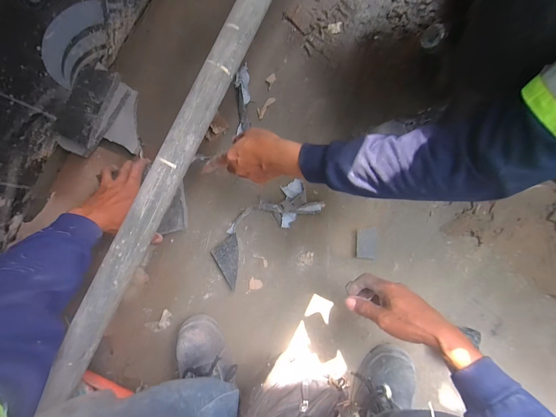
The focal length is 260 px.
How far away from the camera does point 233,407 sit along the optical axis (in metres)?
0.438

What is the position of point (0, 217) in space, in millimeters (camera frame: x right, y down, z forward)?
(-590, 19, 558)

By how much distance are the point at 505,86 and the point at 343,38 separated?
1.574 ft

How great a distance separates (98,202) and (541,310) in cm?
97.0

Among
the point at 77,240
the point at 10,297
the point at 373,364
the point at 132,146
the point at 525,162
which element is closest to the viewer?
the point at 525,162

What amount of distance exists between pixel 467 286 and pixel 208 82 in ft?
2.242

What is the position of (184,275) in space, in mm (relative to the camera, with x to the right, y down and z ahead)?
(-217, 154, 607)

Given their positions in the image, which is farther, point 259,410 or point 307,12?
point 307,12

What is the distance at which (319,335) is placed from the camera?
59.1 cm

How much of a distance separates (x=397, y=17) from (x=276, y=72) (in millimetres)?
328

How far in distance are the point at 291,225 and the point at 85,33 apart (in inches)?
23.42

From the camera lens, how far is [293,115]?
0.627m

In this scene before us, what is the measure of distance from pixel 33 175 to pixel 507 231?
1087 mm

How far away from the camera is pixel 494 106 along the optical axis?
26.3 cm

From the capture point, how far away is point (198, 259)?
0.609 m

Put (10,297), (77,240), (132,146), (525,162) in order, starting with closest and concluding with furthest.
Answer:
(525,162), (10,297), (77,240), (132,146)

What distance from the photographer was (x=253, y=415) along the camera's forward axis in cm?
41.0

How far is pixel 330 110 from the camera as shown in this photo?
63.6 centimetres

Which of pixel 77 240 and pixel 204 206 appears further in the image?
pixel 204 206

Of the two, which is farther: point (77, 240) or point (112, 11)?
point (112, 11)

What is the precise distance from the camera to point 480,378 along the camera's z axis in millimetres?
314

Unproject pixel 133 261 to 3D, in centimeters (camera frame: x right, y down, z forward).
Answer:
(-21.6, 8.0, 39.3)

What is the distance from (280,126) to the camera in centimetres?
62.8
